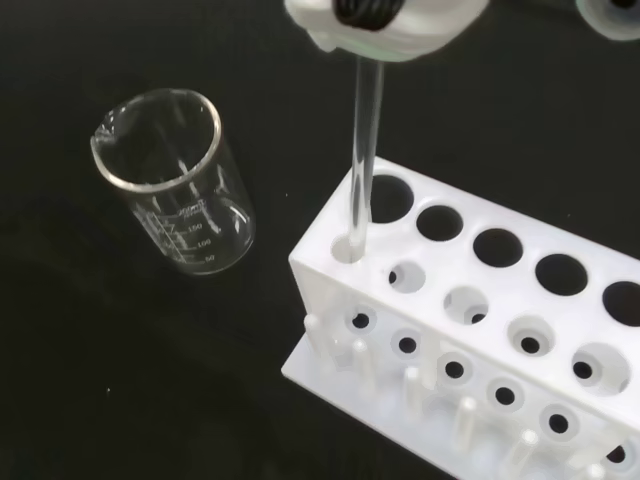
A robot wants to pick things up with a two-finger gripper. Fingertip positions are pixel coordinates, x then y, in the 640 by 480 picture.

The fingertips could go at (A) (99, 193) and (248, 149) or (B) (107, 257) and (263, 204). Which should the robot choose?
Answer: A

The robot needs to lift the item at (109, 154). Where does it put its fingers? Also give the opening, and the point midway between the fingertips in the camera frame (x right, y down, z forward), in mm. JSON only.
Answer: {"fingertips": [[101, 206], [246, 135]], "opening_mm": 90, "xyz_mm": [-84, -40, 348]}

